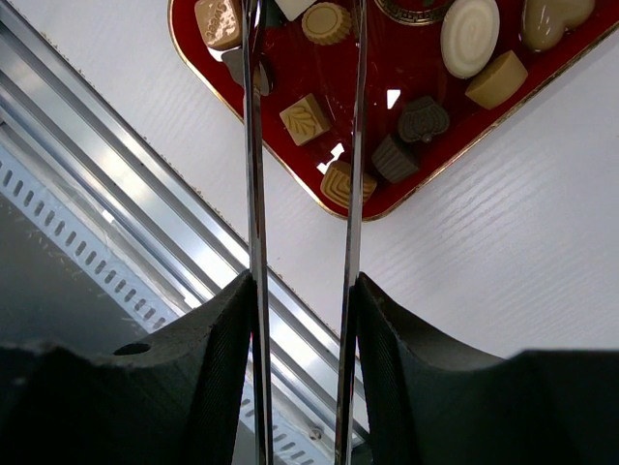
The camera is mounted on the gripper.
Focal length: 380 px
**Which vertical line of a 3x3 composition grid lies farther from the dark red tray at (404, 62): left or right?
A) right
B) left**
B)

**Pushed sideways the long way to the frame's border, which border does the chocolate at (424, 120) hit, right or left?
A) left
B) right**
A)

